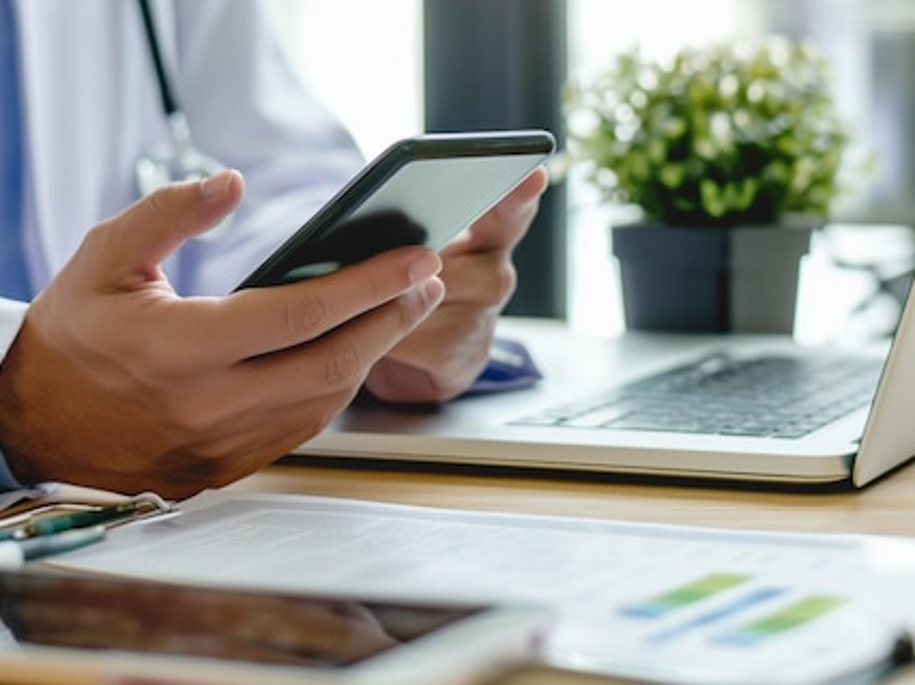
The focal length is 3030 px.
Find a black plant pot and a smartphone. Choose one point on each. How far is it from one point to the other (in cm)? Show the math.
Black plant pot: at (709, 278), depth ≈ 167.8 cm
Smartphone: at (407, 200), depth ≈ 113.0 cm
Offset in the image plane ≈ 18.5 cm
Depth offset = 167.8 − 113.0 = 54.8 cm
Straight-line distance = √(offset in the image plane² + depth offset²) = √(18.5² + 54.8²) = 57.8 cm
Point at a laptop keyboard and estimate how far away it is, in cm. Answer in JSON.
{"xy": [727, 398], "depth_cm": 137.1}
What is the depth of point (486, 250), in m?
1.377
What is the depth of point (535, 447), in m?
1.245
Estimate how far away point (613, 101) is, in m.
1.747
